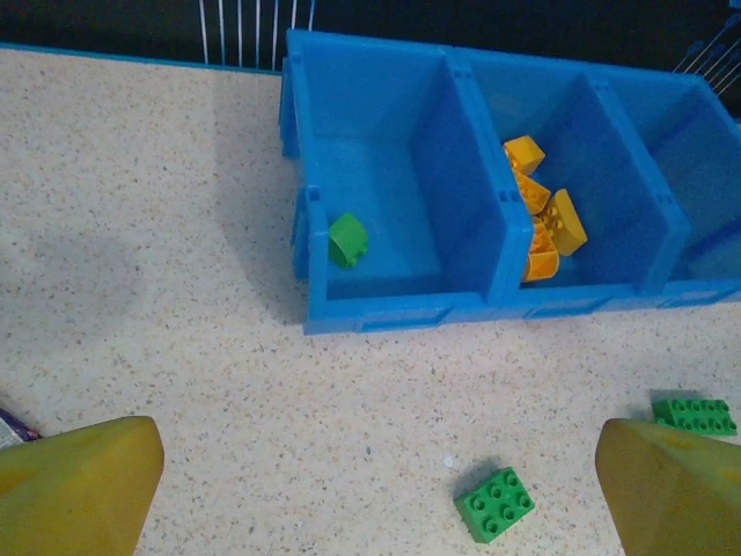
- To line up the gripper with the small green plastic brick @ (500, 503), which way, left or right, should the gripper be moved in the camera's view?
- right
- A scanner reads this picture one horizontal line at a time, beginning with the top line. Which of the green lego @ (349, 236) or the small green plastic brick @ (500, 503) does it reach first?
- the green lego
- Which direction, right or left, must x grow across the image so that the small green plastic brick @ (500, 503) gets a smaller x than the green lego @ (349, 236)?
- left
